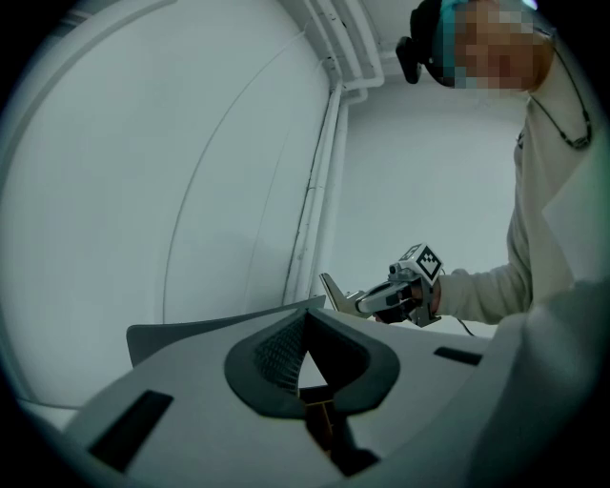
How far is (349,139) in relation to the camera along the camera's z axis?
3.790 ft

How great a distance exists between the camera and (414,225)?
80.5cm

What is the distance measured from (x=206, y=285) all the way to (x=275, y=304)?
0.36 metres

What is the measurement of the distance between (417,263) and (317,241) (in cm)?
64.3

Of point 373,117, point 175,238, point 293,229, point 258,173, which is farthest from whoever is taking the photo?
point 373,117

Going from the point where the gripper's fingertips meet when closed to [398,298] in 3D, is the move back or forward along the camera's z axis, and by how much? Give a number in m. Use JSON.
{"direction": "forward", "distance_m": 0.118}

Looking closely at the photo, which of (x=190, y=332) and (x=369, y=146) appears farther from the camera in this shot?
(x=369, y=146)

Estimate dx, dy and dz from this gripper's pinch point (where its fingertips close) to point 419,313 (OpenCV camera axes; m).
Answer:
(0.213, 0.084, 0.110)

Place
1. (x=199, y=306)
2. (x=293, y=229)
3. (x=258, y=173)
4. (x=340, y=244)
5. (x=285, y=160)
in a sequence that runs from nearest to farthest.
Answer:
(x=199, y=306), (x=258, y=173), (x=285, y=160), (x=293, y=229), (x=340, y=244)

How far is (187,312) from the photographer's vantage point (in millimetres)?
311

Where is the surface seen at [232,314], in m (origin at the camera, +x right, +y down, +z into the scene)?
(-0.258, 0.251, 0.442)

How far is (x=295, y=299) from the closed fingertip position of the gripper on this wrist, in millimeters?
570

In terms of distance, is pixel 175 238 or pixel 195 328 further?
pixel 175 238

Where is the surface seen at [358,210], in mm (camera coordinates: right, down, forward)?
(381, -232, 986)

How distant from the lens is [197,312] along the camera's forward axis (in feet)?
1.11

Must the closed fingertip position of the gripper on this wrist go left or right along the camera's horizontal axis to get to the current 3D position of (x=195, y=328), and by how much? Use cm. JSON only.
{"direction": "left", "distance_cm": 23.6}

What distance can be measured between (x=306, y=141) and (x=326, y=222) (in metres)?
0.49

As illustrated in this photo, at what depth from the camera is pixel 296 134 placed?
636 mm

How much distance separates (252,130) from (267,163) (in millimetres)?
136

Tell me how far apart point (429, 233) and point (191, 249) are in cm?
117.4

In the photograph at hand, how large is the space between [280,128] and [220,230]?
0.51 m

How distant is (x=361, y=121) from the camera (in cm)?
114.9

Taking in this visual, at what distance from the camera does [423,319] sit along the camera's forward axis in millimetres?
219

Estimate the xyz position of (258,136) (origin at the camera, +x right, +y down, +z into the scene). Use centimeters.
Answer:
(-17.4, -39.2, 44.9)

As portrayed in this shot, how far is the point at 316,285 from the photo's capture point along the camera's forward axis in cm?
81.0

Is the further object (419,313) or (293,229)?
(293,229)

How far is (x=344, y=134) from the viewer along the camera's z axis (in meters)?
1.02
